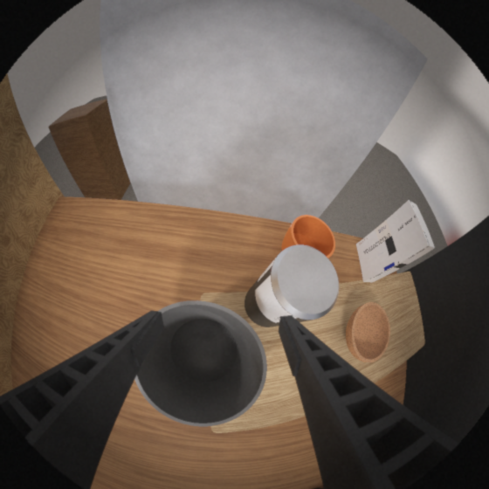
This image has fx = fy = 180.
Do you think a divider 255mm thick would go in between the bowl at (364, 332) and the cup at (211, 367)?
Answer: Nope
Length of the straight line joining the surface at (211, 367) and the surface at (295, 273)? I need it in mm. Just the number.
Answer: 161
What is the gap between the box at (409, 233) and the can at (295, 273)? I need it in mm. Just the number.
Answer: 168
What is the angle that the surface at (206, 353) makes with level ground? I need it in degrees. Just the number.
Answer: 0
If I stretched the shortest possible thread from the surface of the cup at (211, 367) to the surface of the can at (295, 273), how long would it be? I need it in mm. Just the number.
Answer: 28
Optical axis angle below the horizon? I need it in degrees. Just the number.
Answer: 60
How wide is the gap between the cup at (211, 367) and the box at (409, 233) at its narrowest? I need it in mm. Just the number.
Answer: 254
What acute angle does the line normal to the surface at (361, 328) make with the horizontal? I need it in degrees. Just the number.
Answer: 89
